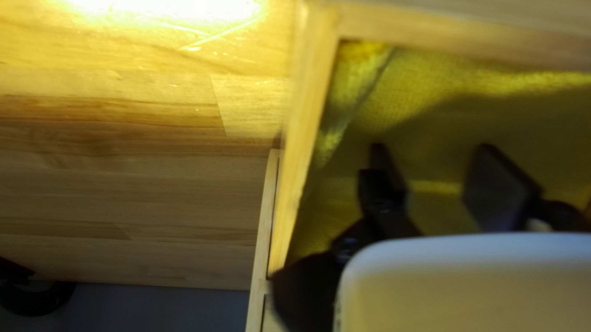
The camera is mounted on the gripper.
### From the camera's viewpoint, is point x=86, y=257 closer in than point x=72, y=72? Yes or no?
No.

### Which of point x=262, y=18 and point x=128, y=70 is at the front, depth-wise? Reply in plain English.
In this photo, of point x=262, y=18 and point x=128, y=70, the one closer to the camera is point x=262, y=18.

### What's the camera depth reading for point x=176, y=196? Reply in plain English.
Point x=176, y=196 is at a depth of 10.2 inches.

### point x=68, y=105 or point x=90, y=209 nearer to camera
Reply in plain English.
Looking at point x=68, y=105 and point x=90, y=209, what sits nearer the lens is point x=68, y=105.

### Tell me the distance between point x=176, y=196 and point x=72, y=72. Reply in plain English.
A straight line from point x=176, y=196 to point x=72, y=72 would be 4.8 inches long.

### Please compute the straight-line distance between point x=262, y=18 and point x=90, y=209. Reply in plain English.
Point x=90, y=209 lies at a distance from point x=262, y=18 of about 9.9 inches.

